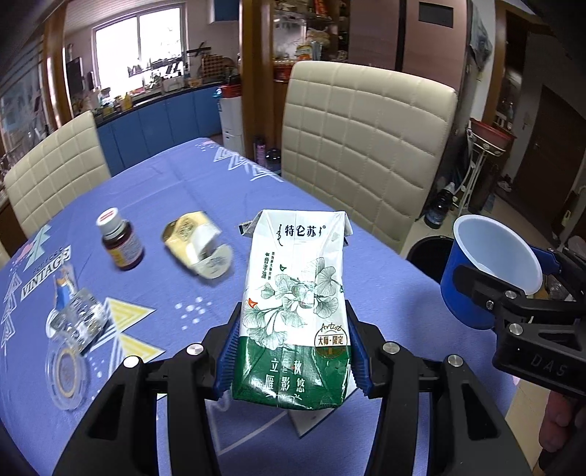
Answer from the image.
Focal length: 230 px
Q1. Estimate how far from the lens pixel column 435, row 269 is.
1: 41 cm
2: 60 cm
3: 19 cm
4: 28 cm
A1. 1

Q2. In terms of distance to the camera, which is greater: pixel column 187, row 122 or pixel column 389, row 271?
1: pixel column 389, row 271
2: pixel column 187, row 122
A2. 2

Q3. Let me know the depth of pixel column 263, row 318.
1: 20 cm
2: 2 cm
3: 10 cm
4: 5 cm
A3. 3

